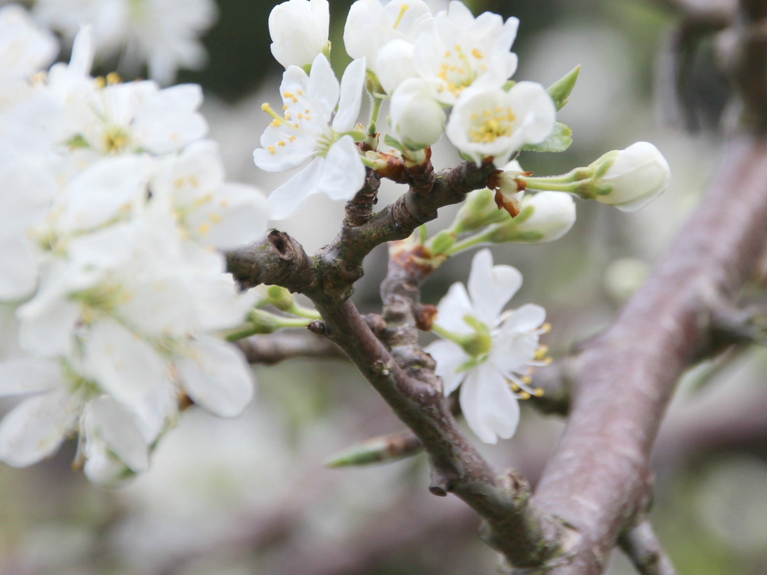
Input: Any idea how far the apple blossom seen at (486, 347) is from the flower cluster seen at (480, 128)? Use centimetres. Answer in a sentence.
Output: The distance from the apple blossom seen at (486, 347) to the flower cluster seen at (480, 128) is 3.5 cm.
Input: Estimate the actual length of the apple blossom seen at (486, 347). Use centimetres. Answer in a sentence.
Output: The maximum extent of the apple blossom seen at (486, 347) is roughly 2.4 cm.
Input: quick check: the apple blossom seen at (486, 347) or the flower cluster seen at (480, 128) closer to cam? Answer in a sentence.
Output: Between the apple blossom seen at (486, 347) and the flower cluster seen at (480, 128), the one more in the foreground is the flower cluster.
